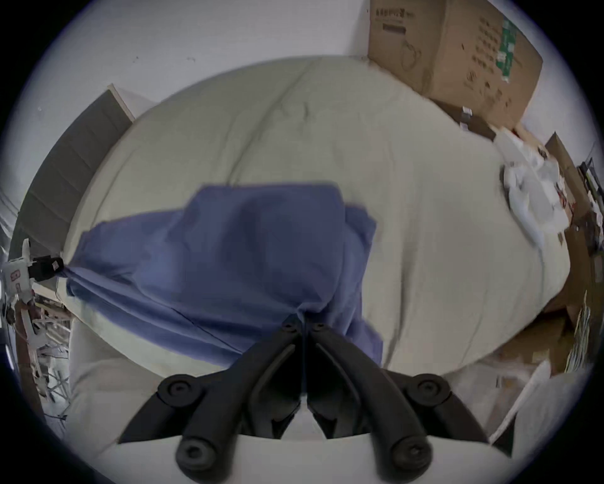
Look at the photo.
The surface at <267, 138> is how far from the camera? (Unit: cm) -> I'd say 25.3 cm.
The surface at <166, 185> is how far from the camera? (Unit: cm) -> I'd say 24.4 cm.
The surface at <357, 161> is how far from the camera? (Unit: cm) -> I'd say 21.8 cm.
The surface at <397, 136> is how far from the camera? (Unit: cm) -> I'd say 23.9 cm.
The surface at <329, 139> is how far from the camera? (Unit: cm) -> I'd say 24.0 cm.
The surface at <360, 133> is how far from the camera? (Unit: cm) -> I'd say 24.3 cm.
